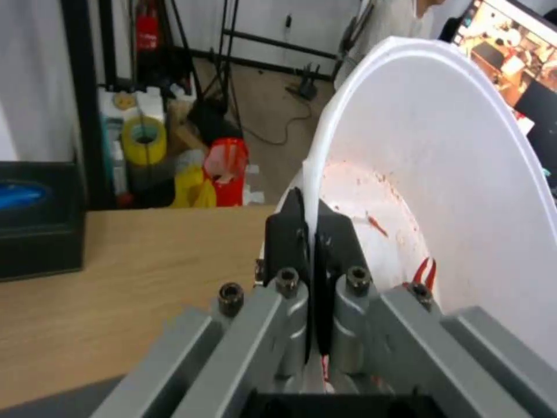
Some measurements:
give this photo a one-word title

gripping

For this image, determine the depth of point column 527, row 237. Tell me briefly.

20.2cm from the camera.

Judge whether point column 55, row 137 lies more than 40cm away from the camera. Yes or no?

yes

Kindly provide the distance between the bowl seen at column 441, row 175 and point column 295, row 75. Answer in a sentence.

The distance is about 319.9cm.

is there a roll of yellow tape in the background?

yes, it looks like there is

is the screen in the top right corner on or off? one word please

on

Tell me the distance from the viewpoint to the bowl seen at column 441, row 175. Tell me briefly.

22.8cm, roughly.

